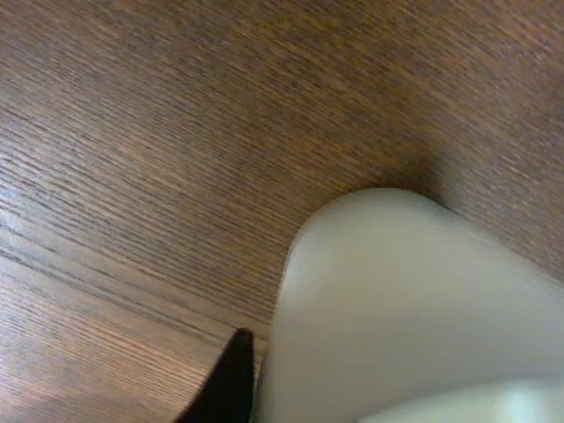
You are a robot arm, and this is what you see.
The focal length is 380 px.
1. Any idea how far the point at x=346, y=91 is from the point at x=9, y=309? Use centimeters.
15.1 cm
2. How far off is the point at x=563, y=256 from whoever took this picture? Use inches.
5.1 in
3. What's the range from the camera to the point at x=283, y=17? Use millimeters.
103 mm
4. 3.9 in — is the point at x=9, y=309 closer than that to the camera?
no
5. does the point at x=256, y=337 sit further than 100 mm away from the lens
yes
